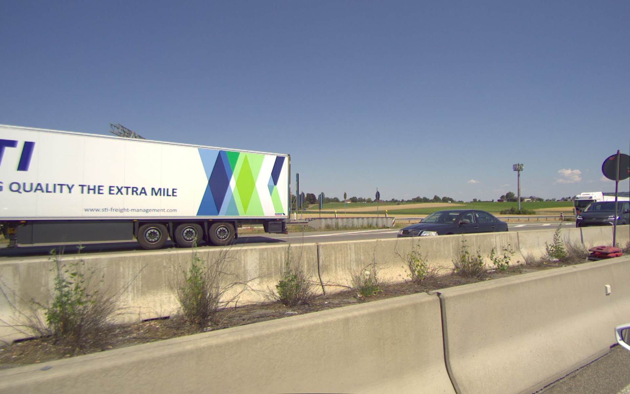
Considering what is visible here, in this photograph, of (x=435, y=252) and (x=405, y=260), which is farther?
(x=435, y=252)

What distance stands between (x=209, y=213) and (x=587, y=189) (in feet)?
176

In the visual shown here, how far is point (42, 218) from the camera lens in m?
10.3

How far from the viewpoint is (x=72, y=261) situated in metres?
8.68

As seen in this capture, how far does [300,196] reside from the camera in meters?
15.4

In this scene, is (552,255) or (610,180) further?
(610,180)

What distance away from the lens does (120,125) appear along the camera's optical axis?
20997 mm

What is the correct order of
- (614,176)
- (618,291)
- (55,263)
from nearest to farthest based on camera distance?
(618,291)
(55,263)
(614,176)

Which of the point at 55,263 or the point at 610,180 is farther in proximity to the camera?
the point at 610,180

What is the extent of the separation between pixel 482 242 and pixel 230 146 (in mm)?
10333

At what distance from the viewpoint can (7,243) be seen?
25.5 feet

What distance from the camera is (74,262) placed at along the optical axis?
864cm

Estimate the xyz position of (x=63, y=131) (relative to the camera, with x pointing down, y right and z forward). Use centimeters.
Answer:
(-222, -867, 1104)

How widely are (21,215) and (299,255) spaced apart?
10455 millimetres

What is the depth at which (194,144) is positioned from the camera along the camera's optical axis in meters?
13.1

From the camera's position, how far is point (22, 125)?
409 inches

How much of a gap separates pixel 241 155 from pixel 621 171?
12.9 meters

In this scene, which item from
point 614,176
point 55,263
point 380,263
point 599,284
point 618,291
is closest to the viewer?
point 599,284

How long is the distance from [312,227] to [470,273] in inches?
703

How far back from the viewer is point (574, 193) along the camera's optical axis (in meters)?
46.1

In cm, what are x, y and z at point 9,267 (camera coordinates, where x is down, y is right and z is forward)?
(161, -764, 801)

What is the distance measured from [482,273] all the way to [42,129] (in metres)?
13.6

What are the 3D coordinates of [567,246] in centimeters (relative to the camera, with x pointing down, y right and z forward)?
(131, 729, 943)
